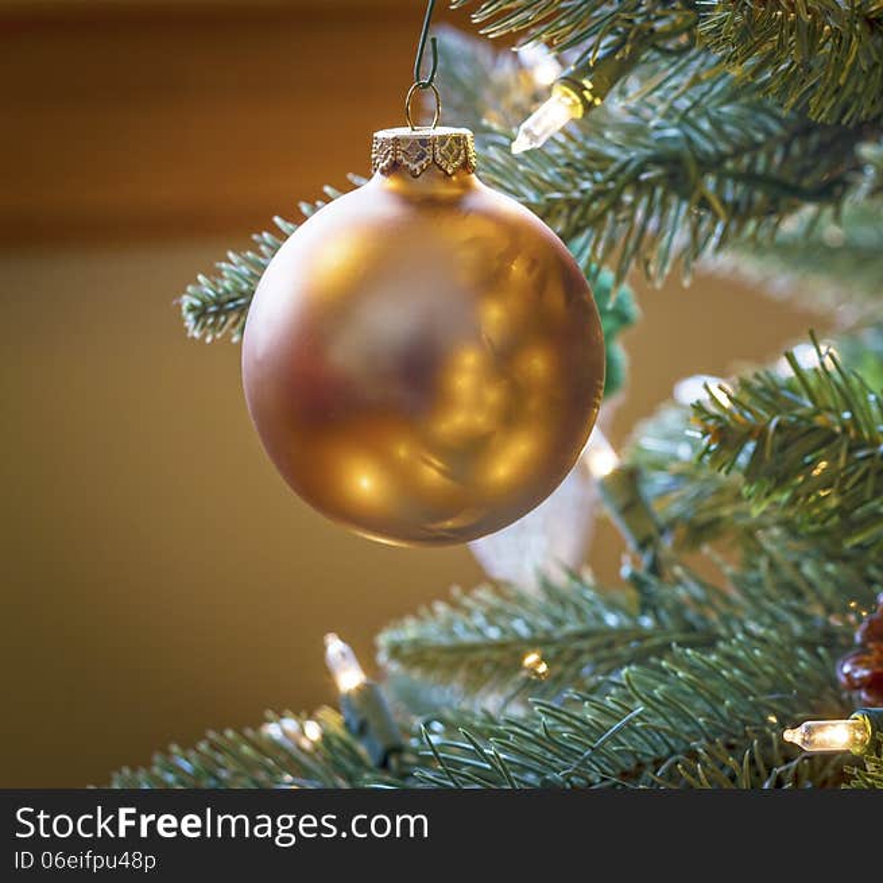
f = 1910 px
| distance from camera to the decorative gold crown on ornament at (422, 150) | 0.368 metres |
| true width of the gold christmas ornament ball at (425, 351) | 0.067 metres |
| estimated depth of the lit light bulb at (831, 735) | 0.388 metres |
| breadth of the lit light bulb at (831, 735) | 0.006 metres |
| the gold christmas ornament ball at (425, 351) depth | 0.348 metres |
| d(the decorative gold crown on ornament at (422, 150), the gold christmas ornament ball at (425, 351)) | 0.044 metres |
